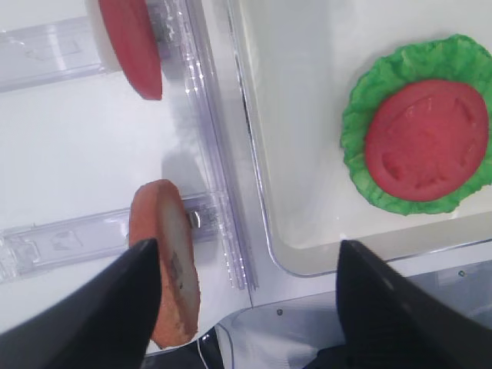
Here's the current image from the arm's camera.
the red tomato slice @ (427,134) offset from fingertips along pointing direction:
13 centimetres
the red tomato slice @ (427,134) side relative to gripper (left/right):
right
